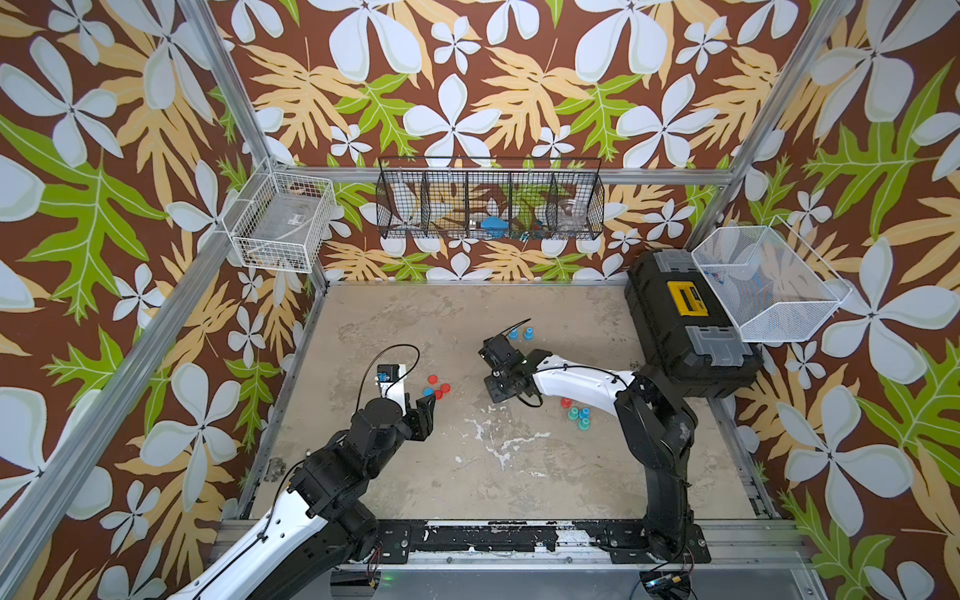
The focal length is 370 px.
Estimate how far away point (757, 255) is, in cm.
88.8
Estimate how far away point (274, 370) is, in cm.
99.7
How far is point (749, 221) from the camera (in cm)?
91.1
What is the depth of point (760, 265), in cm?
88.4
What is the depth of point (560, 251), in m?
1.18
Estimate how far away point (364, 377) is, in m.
0.52
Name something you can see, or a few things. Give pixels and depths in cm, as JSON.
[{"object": "black base rail", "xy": [615, 543], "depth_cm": 75.5}, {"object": "white wire basket", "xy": [280, 221], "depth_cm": 87.0}, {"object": "black wire basket", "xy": [469, 198], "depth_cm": 99.0}, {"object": "white mesh basket", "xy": [774, 291], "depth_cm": 83.1}, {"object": "black toolbox", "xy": [689, 343], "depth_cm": 86.2}]
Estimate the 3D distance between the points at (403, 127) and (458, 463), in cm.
80.7
